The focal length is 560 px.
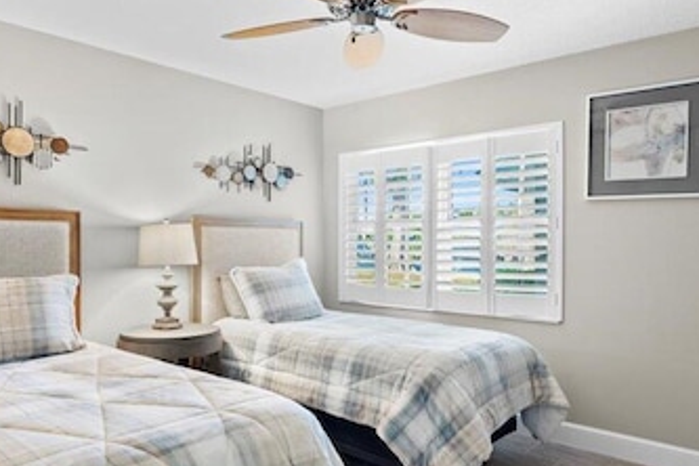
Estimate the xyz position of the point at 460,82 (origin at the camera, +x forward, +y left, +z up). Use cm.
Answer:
(420, -82, 111)

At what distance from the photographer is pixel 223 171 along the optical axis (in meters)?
4.29

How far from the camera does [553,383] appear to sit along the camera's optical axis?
10.7ft

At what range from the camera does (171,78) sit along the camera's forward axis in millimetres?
3953

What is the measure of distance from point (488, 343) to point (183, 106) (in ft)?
8.64

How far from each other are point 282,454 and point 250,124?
318cm

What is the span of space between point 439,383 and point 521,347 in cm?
80

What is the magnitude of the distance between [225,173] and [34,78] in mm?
1432

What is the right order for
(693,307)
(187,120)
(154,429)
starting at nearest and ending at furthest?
1. (154,429)
2. (693,307)
3. (187,120)

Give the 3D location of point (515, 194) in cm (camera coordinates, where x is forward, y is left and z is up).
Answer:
(390, -114, 26)

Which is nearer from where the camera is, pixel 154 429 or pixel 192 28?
pixel 154 429

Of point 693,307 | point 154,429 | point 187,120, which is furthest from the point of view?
point 187,120

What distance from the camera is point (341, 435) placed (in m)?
3.05

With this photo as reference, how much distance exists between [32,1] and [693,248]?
3.77 m

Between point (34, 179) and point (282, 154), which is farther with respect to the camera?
point (282, 154)

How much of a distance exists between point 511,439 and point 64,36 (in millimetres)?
3778

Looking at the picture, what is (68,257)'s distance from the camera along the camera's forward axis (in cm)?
334

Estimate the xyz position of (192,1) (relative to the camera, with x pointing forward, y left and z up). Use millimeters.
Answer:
(2844, 793, 1162)

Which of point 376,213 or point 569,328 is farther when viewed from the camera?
point 376,213

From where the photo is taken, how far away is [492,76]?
4036 mm

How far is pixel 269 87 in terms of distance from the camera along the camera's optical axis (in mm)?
4436

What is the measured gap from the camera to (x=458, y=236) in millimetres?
4157

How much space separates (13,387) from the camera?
2.12 meters
